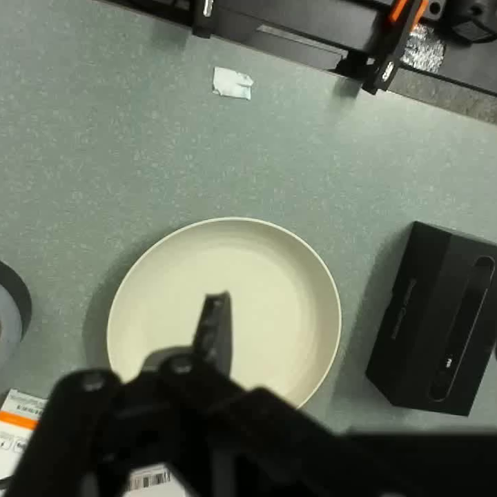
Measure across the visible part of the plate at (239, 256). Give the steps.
Real size ~ 24.2 cm
Edge pixels: (118, 289), (340, 322)
Size in pixels = sqrt((340 - 118)**2 + (322 - 289)**2) = 224 px
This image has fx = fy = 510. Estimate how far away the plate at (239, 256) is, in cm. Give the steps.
Distance = focal length * real size / size in pixels = 510 * 24.2 / 224 = 55.1 cm
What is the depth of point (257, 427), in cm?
8.8
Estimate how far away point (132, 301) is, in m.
0.521
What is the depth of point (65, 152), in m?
0.493
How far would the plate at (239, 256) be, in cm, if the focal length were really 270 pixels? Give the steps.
Distance = focal length * real size / size in pixels = 270 * 24.2 / 224 = 29.2 cm
